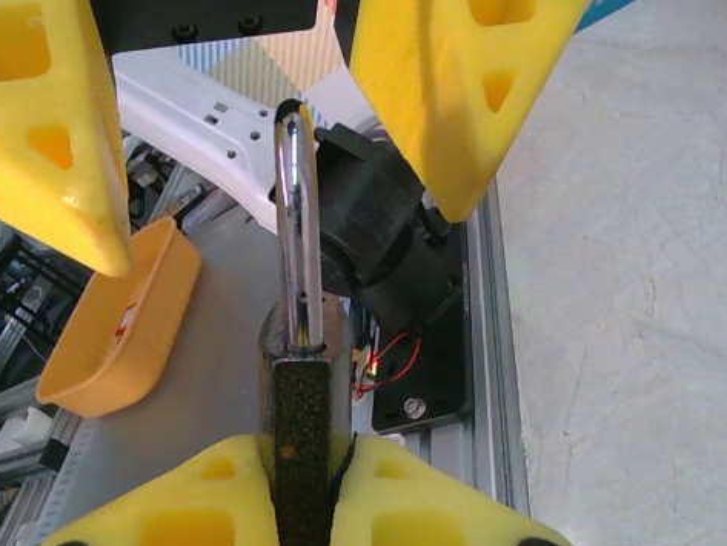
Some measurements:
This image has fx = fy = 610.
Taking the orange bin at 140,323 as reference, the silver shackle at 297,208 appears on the right side in the photo.
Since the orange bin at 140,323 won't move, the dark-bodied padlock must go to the left in the image to meet it.
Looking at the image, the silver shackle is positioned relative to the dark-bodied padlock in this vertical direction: up.
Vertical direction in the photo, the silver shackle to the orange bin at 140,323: down.
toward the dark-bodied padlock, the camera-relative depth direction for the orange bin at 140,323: closer
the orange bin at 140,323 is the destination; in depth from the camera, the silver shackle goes farther
